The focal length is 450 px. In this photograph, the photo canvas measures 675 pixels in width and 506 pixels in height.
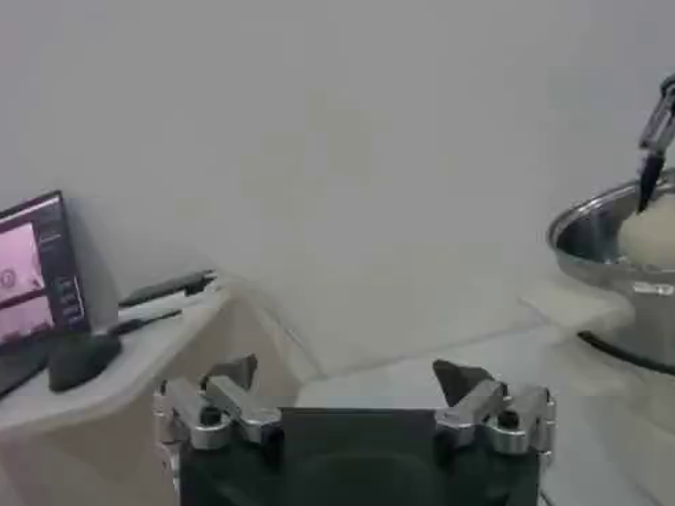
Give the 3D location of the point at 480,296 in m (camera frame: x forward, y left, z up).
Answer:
(0.723, -0.226, -0.068)

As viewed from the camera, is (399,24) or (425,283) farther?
(425,283)

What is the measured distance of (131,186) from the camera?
0.77 m

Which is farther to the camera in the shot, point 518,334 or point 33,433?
point 518,334

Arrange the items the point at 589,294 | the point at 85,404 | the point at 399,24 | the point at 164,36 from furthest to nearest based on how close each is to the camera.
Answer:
the point at 164,36 > the point at 399,24 > the point at 85,404 > the point at 589,294

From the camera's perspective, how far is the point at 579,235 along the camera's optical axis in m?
0.44

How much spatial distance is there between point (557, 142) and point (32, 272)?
2.889ft

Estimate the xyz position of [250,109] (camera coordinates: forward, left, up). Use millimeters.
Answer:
(709, 137, 226)

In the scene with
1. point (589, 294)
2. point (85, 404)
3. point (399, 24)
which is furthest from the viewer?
point (399, 24)

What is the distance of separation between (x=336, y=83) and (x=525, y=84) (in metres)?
0.27

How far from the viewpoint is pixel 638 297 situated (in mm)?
299

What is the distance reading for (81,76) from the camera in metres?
0.74

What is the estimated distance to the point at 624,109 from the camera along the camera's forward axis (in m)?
0.62

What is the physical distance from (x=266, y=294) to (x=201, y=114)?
31.6 centimetres

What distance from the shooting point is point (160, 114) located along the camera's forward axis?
0.73 m

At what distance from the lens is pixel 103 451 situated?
0.90 meters

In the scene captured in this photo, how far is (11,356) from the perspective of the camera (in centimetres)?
74.3

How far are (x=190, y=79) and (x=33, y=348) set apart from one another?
519 millimetres

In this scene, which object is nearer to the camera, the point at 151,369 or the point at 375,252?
the point at 151,369

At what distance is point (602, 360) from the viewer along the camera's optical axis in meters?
0.35

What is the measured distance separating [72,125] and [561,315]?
0.80 meters

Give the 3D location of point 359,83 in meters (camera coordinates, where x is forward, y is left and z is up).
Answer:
(0.674, -0.032, 0.252)

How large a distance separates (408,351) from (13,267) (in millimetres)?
713
